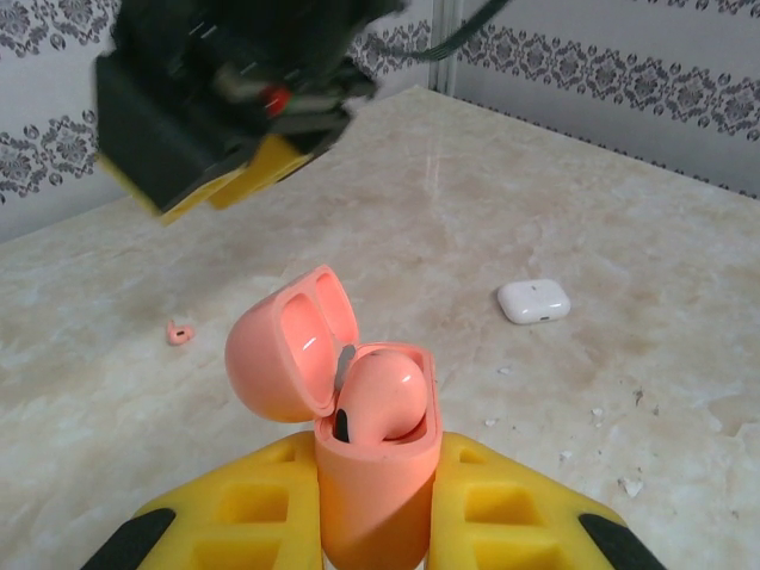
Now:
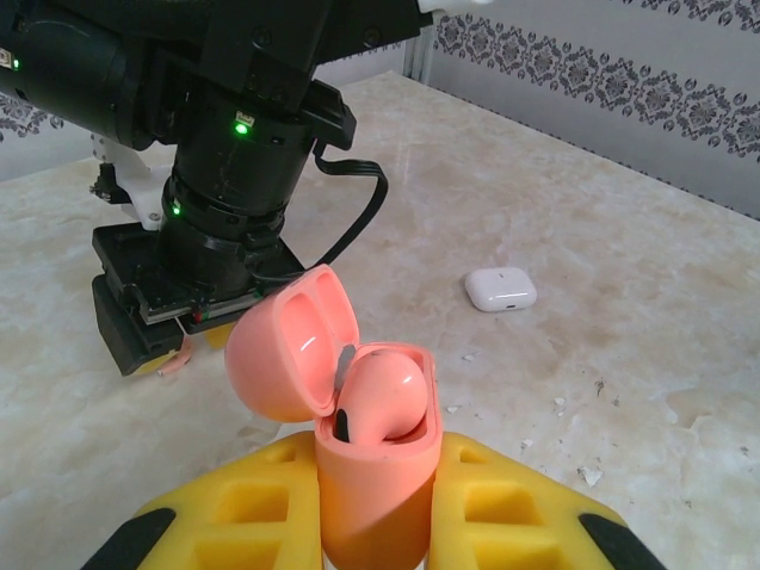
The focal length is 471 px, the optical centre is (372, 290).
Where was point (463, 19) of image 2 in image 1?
[486, 30]
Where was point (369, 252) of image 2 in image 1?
[402, 269]
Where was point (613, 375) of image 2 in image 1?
[652, 383]
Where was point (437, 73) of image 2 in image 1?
[462, 84]
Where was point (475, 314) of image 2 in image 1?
[509, 327]
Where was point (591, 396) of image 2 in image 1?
[629, 406]
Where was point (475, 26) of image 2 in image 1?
[498, 36]
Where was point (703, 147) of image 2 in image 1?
[741, 141]
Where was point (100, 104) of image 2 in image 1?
moved
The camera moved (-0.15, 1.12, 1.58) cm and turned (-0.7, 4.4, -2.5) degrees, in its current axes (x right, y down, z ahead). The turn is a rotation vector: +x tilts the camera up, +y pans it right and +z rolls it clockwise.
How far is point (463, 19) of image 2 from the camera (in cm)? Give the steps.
Same point in image 1: (486, 30)
Lens distortion: small
Corrected for the turn = (486, 30) rotated by (0.7, -4.4, 2.5) degrees = (460, 31)
Parallax in y = 31 - 19 = 12 px
Pixels from centre = 31 - 290 = -259 px
Depth = (focal length · move down - pixels from centre · move ahead) / parallax = (471 · 1.12 - (-259) · 1.58) / 12 = (527.52 - (-409.22)) / 12 = 936.74 / 12 = 78.1 cm
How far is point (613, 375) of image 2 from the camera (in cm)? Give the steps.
Same point in image 1: (652, 383)
Lens distortion: small
Corrected for the turn = (652, 383) rotated by (0.7, -4.4, 2.5) degrees = (601, 384)
Parallax in x = 601 - 613 = -12 px
Pixels from centre = 601 - 372 = 229 px
Depth = (focal length · move right - pixels from centre · move ahead) / parallax = (471 · (-0.15) - 229 · 1.58) / (-12) = (-70.65 - 361.82) / (-12) = -432.47 / (-12) = 36.0 cm
